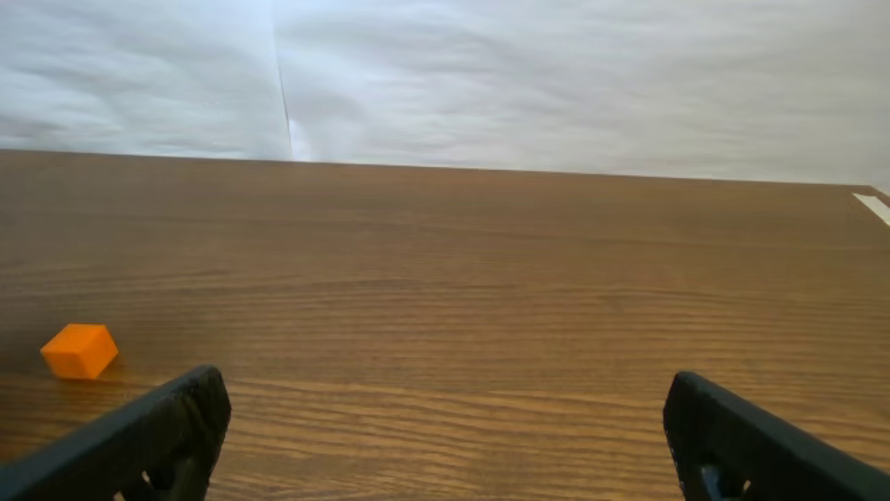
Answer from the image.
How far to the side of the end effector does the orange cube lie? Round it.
24 cm left
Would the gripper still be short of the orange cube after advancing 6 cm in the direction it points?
yep
